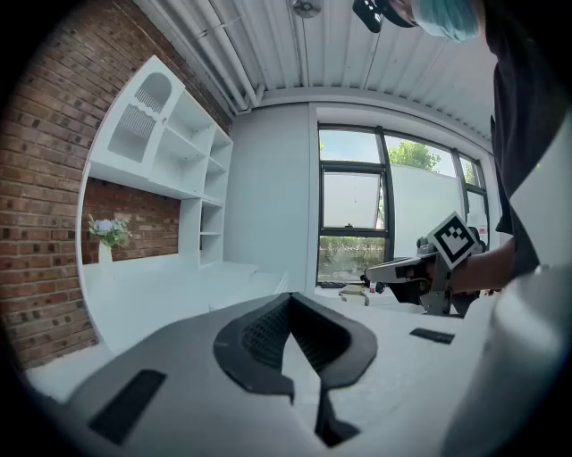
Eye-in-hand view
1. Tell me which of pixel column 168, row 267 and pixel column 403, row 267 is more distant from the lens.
pixel column 168, row 267
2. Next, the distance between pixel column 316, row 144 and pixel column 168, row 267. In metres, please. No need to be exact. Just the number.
1.9
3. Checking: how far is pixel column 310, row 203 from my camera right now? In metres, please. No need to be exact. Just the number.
1.4
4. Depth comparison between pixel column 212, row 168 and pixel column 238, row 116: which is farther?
pixel column 238, row 116
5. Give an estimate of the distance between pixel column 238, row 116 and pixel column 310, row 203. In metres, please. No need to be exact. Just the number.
1.7
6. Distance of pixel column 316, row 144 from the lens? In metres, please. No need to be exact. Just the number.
1.4
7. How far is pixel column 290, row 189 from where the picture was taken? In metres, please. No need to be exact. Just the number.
1.4
